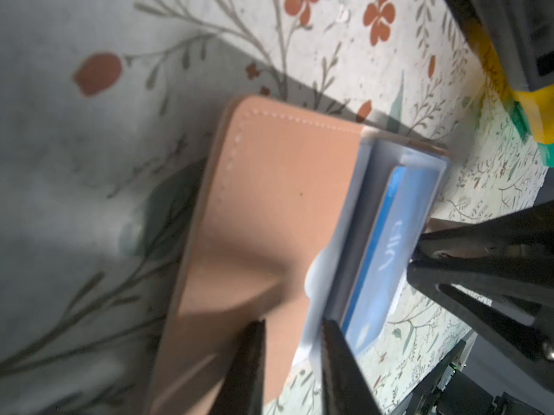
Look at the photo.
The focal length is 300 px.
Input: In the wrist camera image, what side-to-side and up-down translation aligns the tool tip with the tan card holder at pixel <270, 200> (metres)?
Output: left: 0.004 / up: 0.045
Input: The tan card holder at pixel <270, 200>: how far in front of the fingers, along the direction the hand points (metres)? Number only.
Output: 0.005
